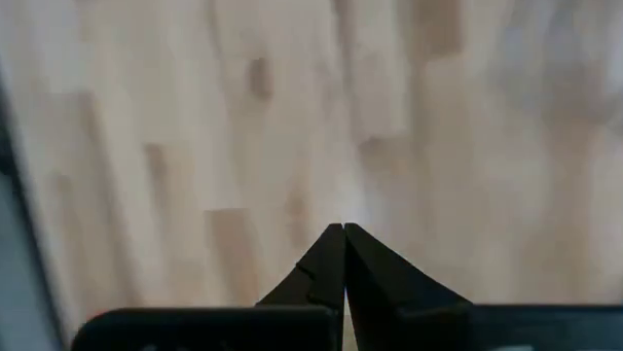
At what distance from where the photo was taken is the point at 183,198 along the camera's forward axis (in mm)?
293

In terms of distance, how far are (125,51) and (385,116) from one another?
8.79 inches

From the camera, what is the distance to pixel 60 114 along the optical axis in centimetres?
30.7

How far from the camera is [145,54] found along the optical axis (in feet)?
0.920

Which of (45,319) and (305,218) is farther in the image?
(45,319)

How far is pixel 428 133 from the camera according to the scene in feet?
0.796

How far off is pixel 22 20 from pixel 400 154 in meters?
0.351

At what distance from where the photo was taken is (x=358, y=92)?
0.816 feet

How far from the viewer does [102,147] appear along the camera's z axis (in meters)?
0.303

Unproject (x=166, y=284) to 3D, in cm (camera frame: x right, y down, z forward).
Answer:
(-13.6, 10.2, 31.0)

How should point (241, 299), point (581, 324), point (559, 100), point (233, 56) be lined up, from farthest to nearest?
point (241, 299)
point (233, 56)
point (559, 100)
point (581, 324)

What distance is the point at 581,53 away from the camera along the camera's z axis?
0.707 feet

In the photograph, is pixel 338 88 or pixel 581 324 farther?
pixel 338 88

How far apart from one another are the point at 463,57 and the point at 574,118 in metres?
0.085

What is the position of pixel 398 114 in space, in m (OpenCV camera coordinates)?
(0.064, -0.044, 0.245)

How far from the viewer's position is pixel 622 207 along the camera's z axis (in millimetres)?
224

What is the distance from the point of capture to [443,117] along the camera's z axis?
0.784 feet

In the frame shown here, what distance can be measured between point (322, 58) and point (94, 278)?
0.302m

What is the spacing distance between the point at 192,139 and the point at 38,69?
16.4 centimetres

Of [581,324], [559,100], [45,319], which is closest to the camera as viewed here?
[581,324]

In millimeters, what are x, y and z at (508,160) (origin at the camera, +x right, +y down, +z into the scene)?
(139, -11, 234)

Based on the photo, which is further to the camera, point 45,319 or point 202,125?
point 45,319

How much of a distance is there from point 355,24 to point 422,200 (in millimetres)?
138
